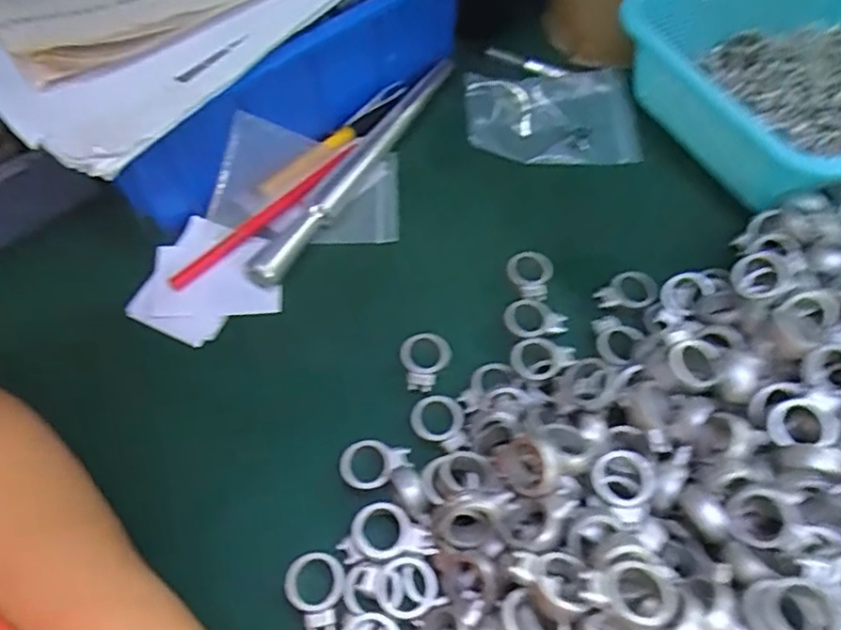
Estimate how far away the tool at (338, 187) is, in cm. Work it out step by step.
Edges: (450, 60), (254, 283)
Real span across the line of sight ≈ 20.9 cm
Apparent span = √((450 − 254)² + (283 − 60)²) = 297 px
Focal length ≈ 620 px
Distance = focal length × real span ÷ apparent span = 620 × 20.9 ÷ 297 = 43.6 cm
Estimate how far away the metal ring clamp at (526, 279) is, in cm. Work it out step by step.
Edges: (529, 250), (529, 298)
Real span across the line of sight ≈ 2.9 cm
Apparent span = 298 − 250 = 48 px
Distance = focal length × real span ÷ apparent span = 620 × 2.9 ÷ 48 = 37.5 cm
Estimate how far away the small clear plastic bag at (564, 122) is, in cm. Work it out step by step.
Edges: (466, 122), (636, 117)
Real span across the line of sight ≈ 12.3 cm
Apparent span = √((636 − 466)² + (122 − 117)²) = 170 px
Distance = focal length × real span ÷ apparent span = 620 × 12.3 ÷ 170 = 44.9 cm
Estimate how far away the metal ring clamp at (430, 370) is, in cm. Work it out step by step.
Edges: (425, 332), (425, 393)
Real span across the line of sight ≈ 3.4 cm
Apparent span = 393 − 332 = 61 px
Distance = focal length × real span ÷ apparent span = 620 × 3.4 ÷ 61 = 34.6 cm
